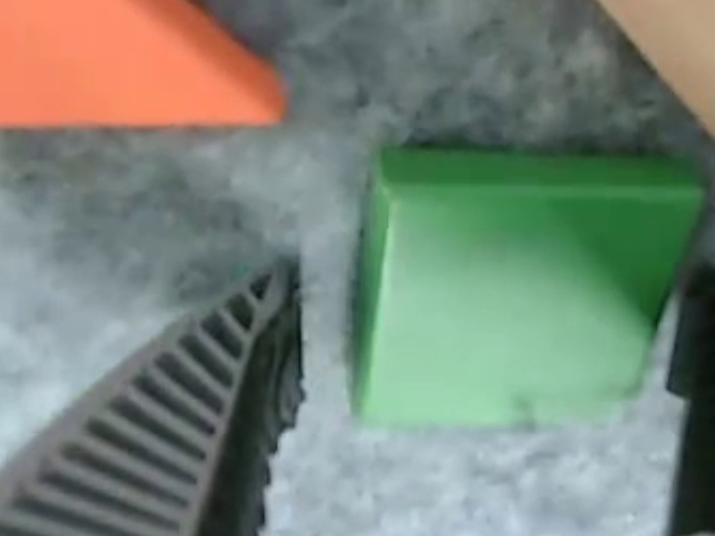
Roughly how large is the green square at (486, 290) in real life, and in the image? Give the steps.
Actual size ≈ 3.5 cm
Edges: (360, 285), (665, 298)
Size in the image = √((665 - 360)² + (298 - 285)²) = 305 px
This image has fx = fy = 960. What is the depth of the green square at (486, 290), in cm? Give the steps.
Distance from the camera = focal length × actual size / size in the image = 960 × 3.5 / 305 = 11.0 cm
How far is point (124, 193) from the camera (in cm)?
10.5
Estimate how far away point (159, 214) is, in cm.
10.7
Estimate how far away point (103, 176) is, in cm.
10.4
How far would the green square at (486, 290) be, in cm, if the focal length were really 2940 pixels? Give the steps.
Distance from the camera = focal length × actual size / size in the image = 2940 × 3.5 / 305 = 33.7 cm
